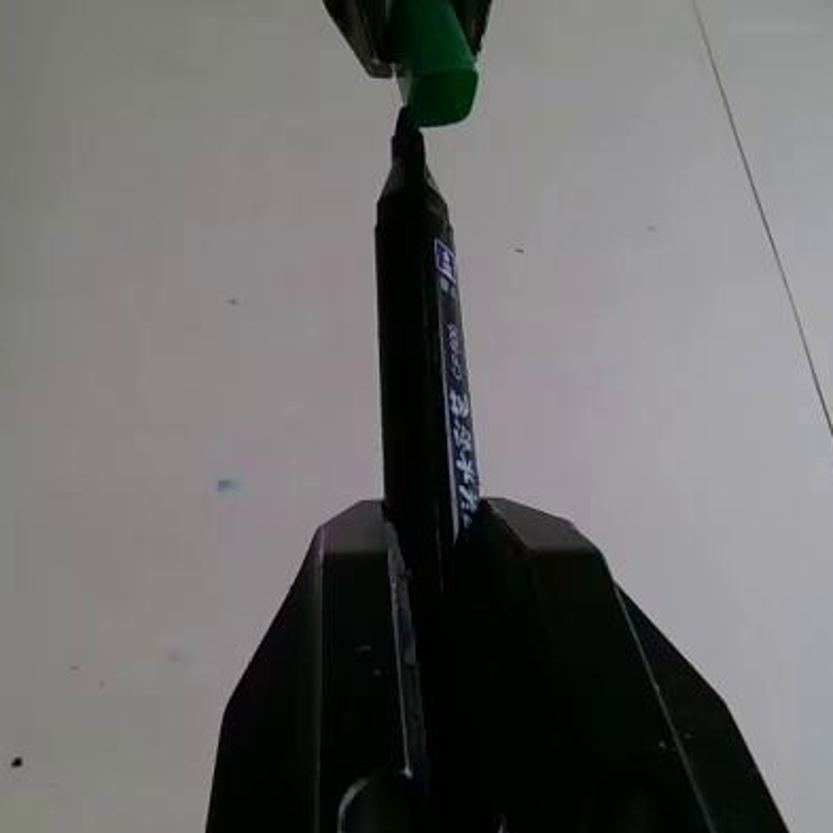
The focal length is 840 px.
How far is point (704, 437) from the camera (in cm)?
23.4
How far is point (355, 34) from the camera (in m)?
0.113
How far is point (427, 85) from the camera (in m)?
0.102
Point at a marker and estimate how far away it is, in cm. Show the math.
Location: (424, 335)
Edge pixels: (384, 498), (479, 493)
Span in the image = sqrt((479 - 384)**2 + (498 - 493)**2) = 95 px
True span ~ 1.1 cm
Depth = focal length * true span / span in the image = 840 * 1.1 / 95 = 9.7 cm
